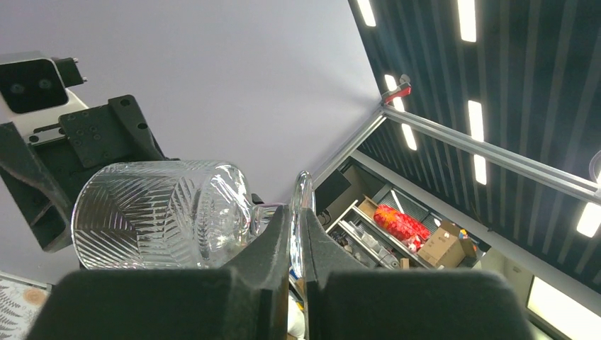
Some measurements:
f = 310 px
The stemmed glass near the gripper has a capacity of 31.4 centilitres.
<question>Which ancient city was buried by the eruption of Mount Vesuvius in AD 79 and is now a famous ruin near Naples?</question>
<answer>The city was Pompeii.</answer>
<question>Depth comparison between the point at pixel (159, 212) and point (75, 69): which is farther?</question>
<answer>Point (75, 69).</answer>
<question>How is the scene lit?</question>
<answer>It is lit by bright strip lights overhead that look washed out against the dark ceiling.</answer>
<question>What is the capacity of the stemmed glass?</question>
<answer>The stemmed glass has a capacity of 31.4 centilitres.</answer>
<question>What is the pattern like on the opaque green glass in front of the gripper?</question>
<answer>The glass is clear, not green; it has fine ridged lines.</answer>
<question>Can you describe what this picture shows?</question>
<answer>A tilted robot camera view shows black gripper fingers at a clear, patterned stemmed glass, with other black robotic hardware, shelves and ceiling lights in the background.</answer>
